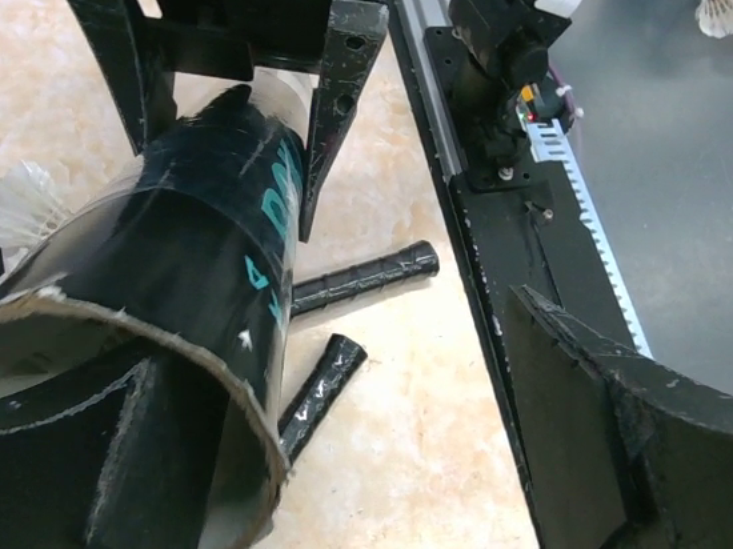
[request] how far in front of the tool tip is the white feather shuttlecock located at (19, 215), along the approach
(Unit: inches) A rough figure will do. Answer in a sentence.
[reply] The approach-axis offset between the TCP and the white feather shuttlecock located at (19, 215) is 7 inches.
[request] Should you shift left or right to be lined up with the white feather shuttlecock located at (19, 215)? Answer in a sentence.
[reply] In this image, the white feather shuttlecock located at (19, 215) sits on the gripper's left.
